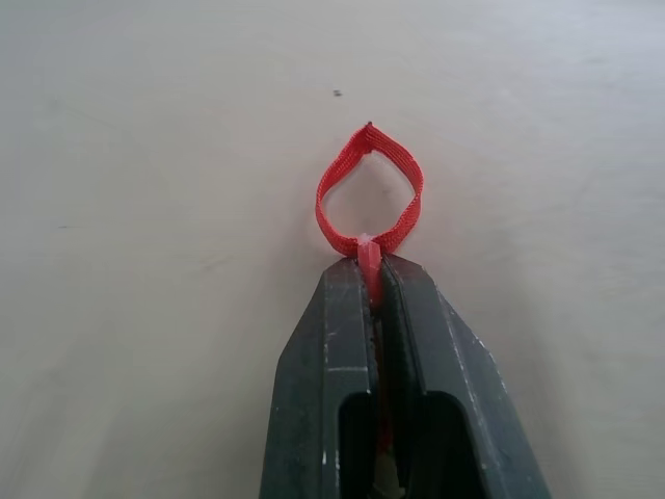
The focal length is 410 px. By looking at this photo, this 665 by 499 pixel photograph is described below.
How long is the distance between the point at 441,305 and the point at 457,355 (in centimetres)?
1.1

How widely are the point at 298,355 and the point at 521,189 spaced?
0.277ft

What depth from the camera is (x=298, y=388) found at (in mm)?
61

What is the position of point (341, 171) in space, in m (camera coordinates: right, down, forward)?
(0.003, -0.023, 0.117)

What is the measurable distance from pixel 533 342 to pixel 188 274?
87mm

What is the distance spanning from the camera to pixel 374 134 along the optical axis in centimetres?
11.9

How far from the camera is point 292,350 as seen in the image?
0.221ft

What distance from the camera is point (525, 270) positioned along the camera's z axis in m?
0.102

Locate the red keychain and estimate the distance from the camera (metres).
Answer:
(369, 201), 0.118 metres

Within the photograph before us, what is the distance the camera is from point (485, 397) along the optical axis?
59 millimetres

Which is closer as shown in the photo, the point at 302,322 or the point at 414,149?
the point at 302,322

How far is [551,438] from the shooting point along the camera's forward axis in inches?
3.13

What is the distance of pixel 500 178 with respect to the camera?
118mm

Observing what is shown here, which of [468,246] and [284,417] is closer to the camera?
[284,417]

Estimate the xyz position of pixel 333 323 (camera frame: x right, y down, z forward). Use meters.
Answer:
(0.000, 0.012, 0.069)

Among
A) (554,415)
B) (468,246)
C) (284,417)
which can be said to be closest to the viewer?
(284,417)

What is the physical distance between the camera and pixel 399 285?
0.253ft

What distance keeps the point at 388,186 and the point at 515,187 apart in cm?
3.6
